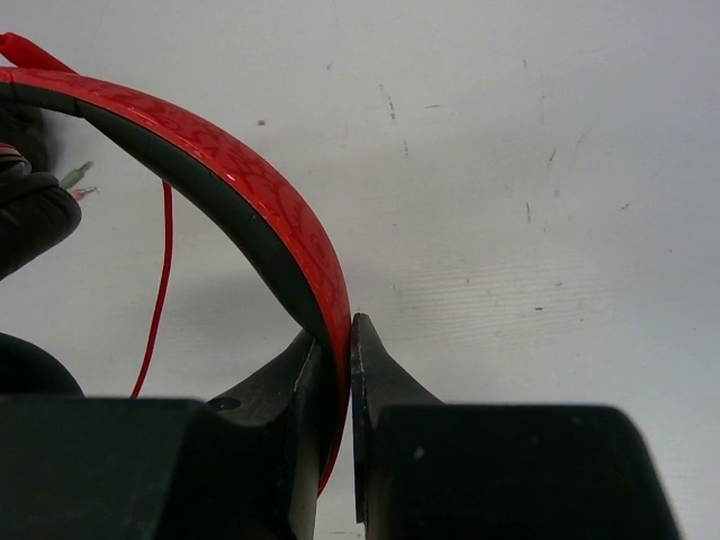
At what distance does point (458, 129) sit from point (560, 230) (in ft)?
0.350

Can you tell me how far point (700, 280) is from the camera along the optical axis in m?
0.283

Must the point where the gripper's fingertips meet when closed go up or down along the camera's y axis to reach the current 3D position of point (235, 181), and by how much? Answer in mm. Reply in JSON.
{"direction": "up", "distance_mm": 39}

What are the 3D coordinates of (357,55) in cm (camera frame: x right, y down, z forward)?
(-0.3, -18.4, 36.4)

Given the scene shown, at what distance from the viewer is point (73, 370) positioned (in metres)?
0.379

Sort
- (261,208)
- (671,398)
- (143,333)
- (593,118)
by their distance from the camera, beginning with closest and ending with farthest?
1. (261,208)
2. (671,398)
3. (593,118)
4. (143,333)

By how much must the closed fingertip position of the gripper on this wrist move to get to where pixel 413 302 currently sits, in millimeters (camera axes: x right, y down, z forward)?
(45, 2, 173)

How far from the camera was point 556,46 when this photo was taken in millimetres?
328

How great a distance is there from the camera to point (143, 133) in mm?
101

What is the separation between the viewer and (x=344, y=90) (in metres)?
0.361

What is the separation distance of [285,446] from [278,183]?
0.068 m

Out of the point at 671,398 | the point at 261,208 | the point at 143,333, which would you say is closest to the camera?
the point at 261,208

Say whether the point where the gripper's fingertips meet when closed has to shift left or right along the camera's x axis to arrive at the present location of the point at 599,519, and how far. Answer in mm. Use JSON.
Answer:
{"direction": "right", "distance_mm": 22}

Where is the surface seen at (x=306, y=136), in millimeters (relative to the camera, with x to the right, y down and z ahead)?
(-44, -115, 363)

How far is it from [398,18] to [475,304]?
0.797 ft

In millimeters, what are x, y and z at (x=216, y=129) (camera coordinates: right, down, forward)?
(-36, -37, 110)

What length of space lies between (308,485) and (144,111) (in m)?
0.094

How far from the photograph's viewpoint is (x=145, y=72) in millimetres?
410

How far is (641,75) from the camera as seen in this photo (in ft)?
1.020

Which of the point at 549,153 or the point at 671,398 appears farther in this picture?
the point at 549,153

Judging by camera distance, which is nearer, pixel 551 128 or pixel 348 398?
pixel 348 398

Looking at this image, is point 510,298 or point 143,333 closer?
point 510,298

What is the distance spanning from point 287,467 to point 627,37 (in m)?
0.382

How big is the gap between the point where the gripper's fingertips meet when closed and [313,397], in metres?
0.049

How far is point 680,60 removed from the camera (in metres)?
0.307

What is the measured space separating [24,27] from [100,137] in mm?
171

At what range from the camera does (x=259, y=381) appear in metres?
0.092
